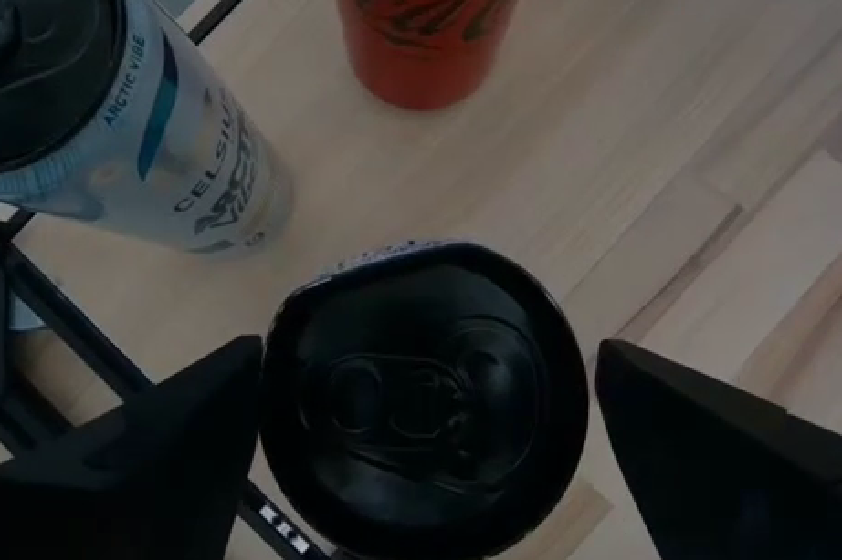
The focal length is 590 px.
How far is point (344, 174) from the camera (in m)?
0.258
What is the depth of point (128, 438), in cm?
6.5
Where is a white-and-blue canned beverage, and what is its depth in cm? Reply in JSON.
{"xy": [46, 92], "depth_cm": 10.5}
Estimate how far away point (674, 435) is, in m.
0.084
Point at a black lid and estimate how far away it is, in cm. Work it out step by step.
Position in the image: (428, 382)
Opposite edges: (270, 462), (581, 359)
Size in the image = √((581 - 270)² + (462 - 359)²) = 328 px
Physical size ≈ 5.3 cm
Depth = focal length · physical size / size in the image = 590 · 5.3 / 328 = 9.5 cm
